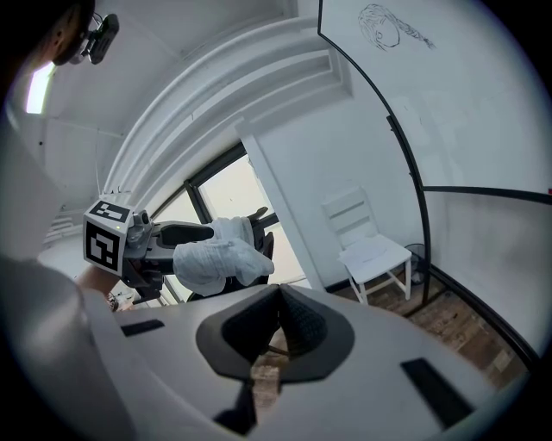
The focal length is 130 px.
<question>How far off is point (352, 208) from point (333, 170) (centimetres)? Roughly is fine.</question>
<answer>Just about 34 cm.</answer>
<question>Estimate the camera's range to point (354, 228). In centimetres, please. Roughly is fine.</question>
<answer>Depth: 99 cm.</answer>
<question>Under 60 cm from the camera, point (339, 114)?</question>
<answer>No</answer>
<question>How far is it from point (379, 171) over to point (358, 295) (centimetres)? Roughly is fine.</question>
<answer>I get 103 cm.</answer>
